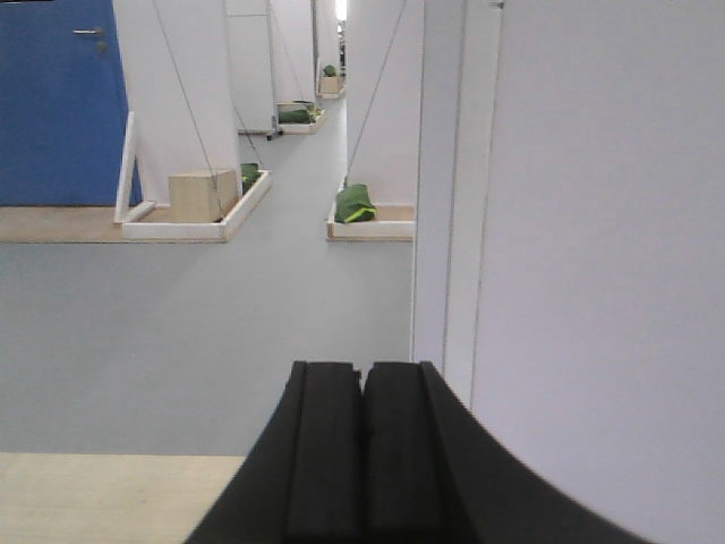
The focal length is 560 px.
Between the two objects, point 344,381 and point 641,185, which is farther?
point 641,185

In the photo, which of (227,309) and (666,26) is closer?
(666,26)

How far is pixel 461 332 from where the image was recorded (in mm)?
574

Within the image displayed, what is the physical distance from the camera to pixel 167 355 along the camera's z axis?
6.214ft

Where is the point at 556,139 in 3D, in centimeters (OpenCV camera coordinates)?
(17.7, -10.1, 50.4)

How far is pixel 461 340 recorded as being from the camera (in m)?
0.577

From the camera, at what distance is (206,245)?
285.9 cm

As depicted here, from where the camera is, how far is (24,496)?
1.313 m

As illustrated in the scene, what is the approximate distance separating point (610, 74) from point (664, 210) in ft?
0.426

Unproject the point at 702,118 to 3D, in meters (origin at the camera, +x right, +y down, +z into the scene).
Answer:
(0.279, -0.109, 0.457)

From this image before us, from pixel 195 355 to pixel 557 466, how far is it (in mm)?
1483

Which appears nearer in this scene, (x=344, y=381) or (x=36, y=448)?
(x=344, y=381)

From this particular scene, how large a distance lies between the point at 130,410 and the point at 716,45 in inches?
63.85

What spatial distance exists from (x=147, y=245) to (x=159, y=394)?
1376mm

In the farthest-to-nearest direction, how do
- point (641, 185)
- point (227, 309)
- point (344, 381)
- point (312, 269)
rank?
1. point (312, 269)
2. point (227, 309)
3. point (641, 185)
4. point (344, 381)

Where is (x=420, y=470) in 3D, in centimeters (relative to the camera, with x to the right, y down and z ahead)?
(1.0, 3.6, 9.2)

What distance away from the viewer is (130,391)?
1.705 metres

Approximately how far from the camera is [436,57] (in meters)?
0.475

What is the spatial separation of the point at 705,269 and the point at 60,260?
283.7 cm

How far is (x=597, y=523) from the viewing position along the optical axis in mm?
74

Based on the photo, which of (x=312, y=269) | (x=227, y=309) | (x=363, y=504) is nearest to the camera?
(x=363, y=504)

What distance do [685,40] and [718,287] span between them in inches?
8.95

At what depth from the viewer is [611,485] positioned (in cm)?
63.2
